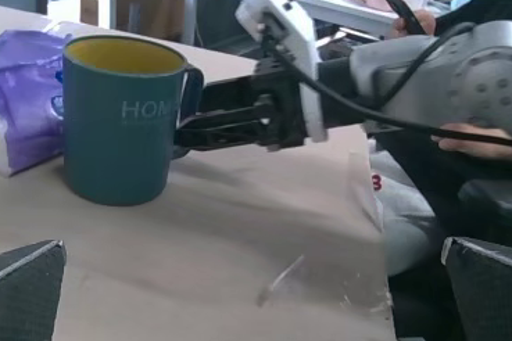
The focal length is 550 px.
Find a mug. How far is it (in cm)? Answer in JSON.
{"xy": [121, 119], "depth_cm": 32.4}
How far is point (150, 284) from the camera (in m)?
0.298
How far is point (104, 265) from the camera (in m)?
0.306
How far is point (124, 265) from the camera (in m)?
0.309
